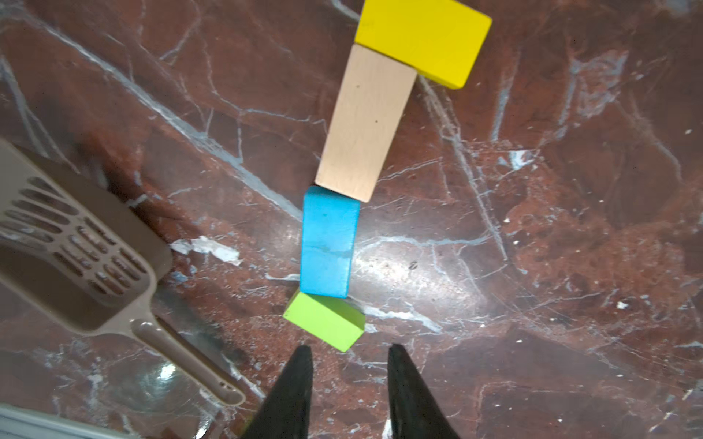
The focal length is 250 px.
farther of the small green wooden block at (x=323, y=321) and the blue wooden block at (x=328, y=241):
The small green wooden block.
the spot at pixel (x=147, y=189) distance to camera:
5.7 inches.
further back: the spot at pixel (x=620, y=193) or the spot at pixel (x=613, y=299):
The spot at pixel (x=613, y=299).
measured depth of the spot at pixel (x=567, y=214):
5.4 inches.
